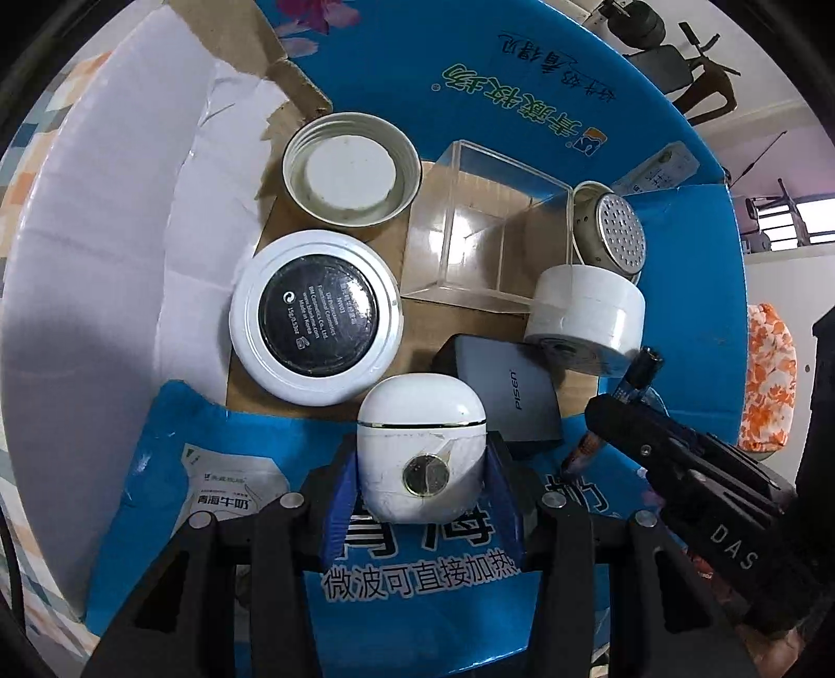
To grasp the white earbud case @ (421, 443), the gripper must open about 4.3 cm.
The estimated depth of the grey charger @ (506, 396) from the camera is 13.9 cm.
Between the open blue box @ (522, 105) and the grey charger @ (506, 396), the distance is 15.0 cm.
The segment joining the round white jar @ (315, 323) and the metal lid @ (352, 174) has a length of 7.0 cm.
By my estimate, the round white jar @ (315, 323) is 12.2 cm from the camera.
